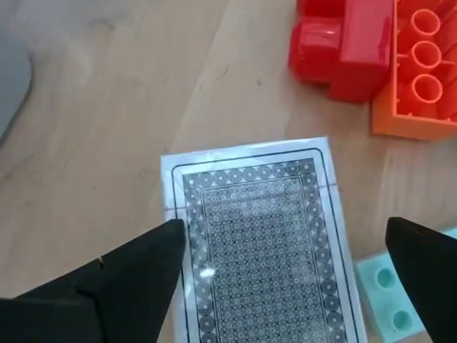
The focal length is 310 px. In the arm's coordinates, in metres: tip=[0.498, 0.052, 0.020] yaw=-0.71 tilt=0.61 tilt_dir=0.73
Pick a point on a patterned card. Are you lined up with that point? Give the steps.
Patterned card: at (257, 237)
Where the gripper would land if lowered vertically: (283, 228)
Error right in the image ~ -0.009 m
Error up in the image ~ -0.003 m
Image right, in the arm's axes = (cos(yaw), sin(yaw)) = (cos(-0.71), sin(-0.71)) = (0.758, -0.652)
Image up, in the arm's axes = (-sin(yaw), cos(yaw)) = (0.652, 0.758)
Move = error right * image right + error up * image up = -0.009 * (0.758, -0.652) + (-0.003) * (0.652, 0.758) = (-0.009, 0.004) m
Goal = tip + move = (0.498, 0.052) + (-0.009, 0.004) = (0.489, 0.056) m
Length of the move = sqrt((-0.009)**2 + 0.004**2) = 0.010 m
Lined up (within 0.02 m)? 0.010 < 0.02, so yes
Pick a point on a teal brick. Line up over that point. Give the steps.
Teal brick: at (386, 285)
Where the gripper would land if lowered vertically: (283, 228)
Error right in the image ~ 0.037 m
Error up in the image ~ -0.020 m
Image right, in the arm's axes = (cos(yaw), sin(yaw)) = (cos(-0.71), sin(-0.71)) = (0.758, -0.652)
Image up, in the arm's axes = (-sin(yaw), cos(yaw)) = (0.652, 0.758)
Move = error right * image right + error up * image up = 0.037 * (0.758, -0.652) + (-0.020) * (0.652, 0.758) = (0.015, -0.039) m
Goal = tip + move = (0.498, 0.052) + (0.015, -0.039) = (0.513, 0.013) m
Length of the move = sqrt(0.015**2 + (-0.039)**2) = 0.042 m
Already lined up (within 0.02 m)? 0.042 >= 0.02, so no
